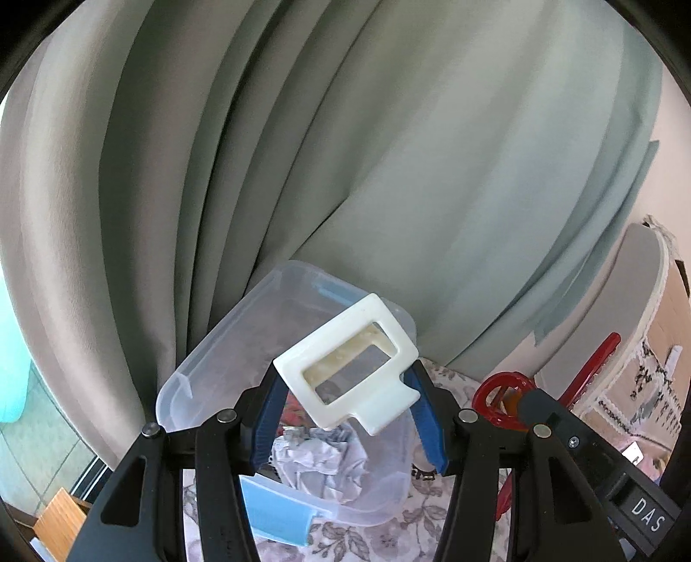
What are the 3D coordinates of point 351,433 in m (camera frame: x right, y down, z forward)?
(0.007, 0.131, 0.231)

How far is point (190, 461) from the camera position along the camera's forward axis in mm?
64

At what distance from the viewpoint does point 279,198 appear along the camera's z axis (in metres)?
0.41

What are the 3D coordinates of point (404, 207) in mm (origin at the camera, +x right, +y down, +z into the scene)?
(89, -132, 371)

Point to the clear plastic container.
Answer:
(207,359)

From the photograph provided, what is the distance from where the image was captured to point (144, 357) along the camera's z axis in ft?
0.90

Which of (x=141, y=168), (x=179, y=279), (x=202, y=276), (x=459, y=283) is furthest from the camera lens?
(x=459, y=283)

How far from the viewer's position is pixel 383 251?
1.382 feet

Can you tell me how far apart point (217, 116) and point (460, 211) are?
349mm

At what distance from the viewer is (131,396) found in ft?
0.80

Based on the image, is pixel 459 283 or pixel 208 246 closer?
pixel 208 246

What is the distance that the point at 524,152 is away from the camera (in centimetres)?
29.0

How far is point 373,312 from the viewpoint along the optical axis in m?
0.11

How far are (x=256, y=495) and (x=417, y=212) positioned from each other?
1.302 feet

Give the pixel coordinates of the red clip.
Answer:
(501, 397)

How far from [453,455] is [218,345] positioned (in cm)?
23.2

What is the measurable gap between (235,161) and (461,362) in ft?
1.85

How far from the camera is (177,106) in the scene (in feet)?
0.42

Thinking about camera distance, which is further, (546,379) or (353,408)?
(546,379)

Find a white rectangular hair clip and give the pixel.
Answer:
(352, 367)
